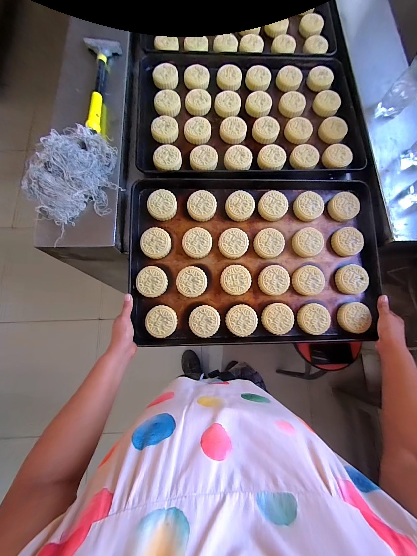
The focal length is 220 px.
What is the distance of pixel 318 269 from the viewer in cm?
53.3

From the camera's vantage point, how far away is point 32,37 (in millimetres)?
1505

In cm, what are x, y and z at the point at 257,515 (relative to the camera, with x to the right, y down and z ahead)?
(4.2, 20.6, 19.4)

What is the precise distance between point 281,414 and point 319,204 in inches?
18.93

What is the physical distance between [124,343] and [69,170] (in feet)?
1.27

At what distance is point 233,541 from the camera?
0.577 feet

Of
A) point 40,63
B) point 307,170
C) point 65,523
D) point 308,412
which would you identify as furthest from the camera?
point 40,63

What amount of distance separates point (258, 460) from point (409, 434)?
265 millimetres

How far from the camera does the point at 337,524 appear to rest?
0.18 metres

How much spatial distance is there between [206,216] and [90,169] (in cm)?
28.4

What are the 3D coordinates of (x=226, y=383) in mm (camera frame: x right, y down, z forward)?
(33, 195, 412)

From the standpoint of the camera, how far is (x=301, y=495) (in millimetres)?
202

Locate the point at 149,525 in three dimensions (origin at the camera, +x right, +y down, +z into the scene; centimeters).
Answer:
(-4.5, 18.9, 17.1)

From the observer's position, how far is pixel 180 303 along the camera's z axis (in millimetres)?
538

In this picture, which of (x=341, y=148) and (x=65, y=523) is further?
(x=341, y=148)

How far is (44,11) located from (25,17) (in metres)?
0.12

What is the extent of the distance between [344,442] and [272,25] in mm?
1754

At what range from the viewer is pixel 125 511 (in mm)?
178

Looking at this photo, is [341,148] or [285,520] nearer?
[285,520]

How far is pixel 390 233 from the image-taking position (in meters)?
0.54

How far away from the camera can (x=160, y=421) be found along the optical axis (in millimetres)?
264

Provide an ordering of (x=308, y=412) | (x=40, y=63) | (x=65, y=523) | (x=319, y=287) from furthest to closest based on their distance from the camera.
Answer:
(x=40, y=63) → (x=308, y=412) → (x=319, y=287) → (x=65, y=523)

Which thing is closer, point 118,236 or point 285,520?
point 285,520
